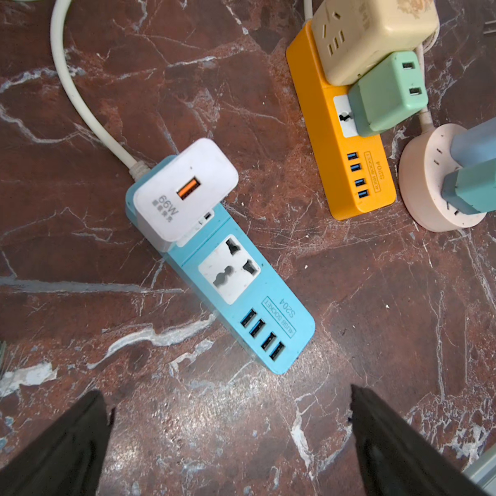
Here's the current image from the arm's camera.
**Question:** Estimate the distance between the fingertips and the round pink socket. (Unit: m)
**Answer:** About 0.276 meters

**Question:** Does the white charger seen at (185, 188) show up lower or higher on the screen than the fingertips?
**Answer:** Higher

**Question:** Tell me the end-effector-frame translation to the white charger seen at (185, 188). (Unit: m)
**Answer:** Left by 0.021 meters, up by 0.051 meters, forward by 0.069 meters

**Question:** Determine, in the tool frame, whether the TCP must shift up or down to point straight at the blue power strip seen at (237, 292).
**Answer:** Down

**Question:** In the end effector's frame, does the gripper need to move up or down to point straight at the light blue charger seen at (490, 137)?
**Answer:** Up

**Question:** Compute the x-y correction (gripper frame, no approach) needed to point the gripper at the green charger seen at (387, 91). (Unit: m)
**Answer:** Right by 0.118 meters, up by 0.091 meters

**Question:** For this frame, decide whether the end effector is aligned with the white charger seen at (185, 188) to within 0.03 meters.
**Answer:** No

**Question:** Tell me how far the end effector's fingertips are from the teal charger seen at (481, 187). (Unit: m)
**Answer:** About 0.277 meters

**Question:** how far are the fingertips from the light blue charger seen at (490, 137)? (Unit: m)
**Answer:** About 0.313 meters

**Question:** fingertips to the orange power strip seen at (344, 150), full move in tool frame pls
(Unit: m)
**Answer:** Right by 0.097 meters, up by 0.051 meters, forward by 0.179 meters

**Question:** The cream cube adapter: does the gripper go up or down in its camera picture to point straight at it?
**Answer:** Up

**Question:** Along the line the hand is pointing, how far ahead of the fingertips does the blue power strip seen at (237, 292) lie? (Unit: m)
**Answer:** About 0.095 meters

